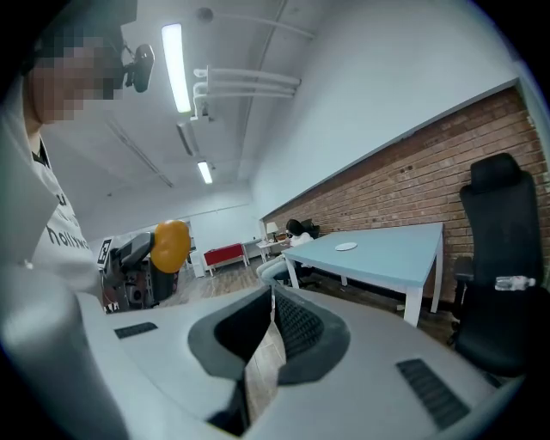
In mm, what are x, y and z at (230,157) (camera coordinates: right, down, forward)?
(-1251, -1894, 3464)

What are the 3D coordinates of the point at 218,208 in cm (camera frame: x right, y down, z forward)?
(-202.2, -52.0, 456.1)

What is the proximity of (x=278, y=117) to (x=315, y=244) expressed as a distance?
2.233 metres

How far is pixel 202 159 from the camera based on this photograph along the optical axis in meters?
3.166

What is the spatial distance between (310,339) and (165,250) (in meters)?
0.235

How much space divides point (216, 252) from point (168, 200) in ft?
8.997

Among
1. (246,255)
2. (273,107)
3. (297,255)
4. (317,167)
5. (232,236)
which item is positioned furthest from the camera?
(232,236)

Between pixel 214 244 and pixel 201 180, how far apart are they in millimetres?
2404

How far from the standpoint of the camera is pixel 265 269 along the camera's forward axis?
1.580m

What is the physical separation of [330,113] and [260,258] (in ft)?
14.300

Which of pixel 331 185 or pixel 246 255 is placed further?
pixel 246 255

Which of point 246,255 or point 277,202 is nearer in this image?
point 277,202

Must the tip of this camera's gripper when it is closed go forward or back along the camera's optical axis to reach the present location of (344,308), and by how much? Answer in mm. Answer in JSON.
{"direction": "back", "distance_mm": 41}

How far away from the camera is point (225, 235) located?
4.522m

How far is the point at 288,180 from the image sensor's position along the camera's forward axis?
2.251 meters

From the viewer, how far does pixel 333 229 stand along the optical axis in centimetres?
167.9

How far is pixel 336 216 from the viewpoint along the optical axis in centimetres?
157.4

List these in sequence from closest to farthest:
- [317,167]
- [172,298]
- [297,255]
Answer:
[297,255]
[317,167]
[172,298]

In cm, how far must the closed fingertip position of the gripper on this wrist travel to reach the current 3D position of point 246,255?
428.4

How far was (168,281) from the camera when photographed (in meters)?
0.200

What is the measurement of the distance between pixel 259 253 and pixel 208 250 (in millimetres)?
1869

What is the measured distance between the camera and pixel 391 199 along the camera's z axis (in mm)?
892

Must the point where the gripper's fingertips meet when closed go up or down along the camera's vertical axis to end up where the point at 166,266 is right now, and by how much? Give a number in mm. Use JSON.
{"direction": "down", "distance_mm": 25}

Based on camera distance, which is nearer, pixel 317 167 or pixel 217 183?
pixel 317 167

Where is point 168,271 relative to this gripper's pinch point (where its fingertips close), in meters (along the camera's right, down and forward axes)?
(-0.182, 0.035, 0.083)

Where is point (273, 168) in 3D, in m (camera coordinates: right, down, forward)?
(0.002, -1.173, 2.669)

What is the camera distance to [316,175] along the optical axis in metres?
1.559
